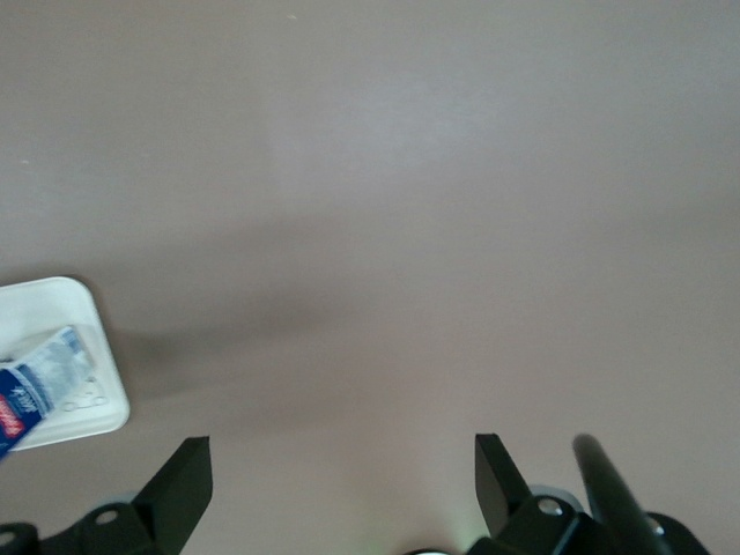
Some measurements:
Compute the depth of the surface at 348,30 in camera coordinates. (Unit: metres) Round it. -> roughly 0.52 m
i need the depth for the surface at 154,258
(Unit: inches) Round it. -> roughly 22 in
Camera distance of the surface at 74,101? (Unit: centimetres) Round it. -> roughly 52 cm
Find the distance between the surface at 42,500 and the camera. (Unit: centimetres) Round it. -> roughly 64 cm
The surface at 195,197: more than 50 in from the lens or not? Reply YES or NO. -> NO
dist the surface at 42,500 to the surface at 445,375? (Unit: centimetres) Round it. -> roughly 61 cm
